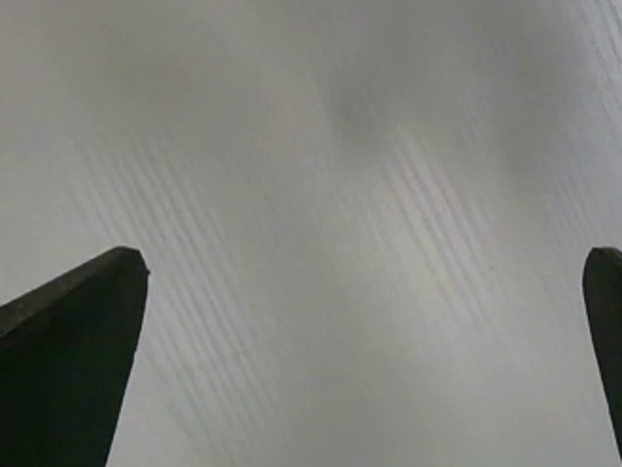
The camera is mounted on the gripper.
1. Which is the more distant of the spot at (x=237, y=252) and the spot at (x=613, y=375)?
spot at (x=237, y=252)
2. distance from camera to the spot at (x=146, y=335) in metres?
0.285
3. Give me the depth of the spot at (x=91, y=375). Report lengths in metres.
0.127
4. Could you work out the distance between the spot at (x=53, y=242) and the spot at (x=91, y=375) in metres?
0.166
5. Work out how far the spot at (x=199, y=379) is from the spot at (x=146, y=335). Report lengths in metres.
0.025
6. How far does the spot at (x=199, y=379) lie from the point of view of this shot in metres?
0.285
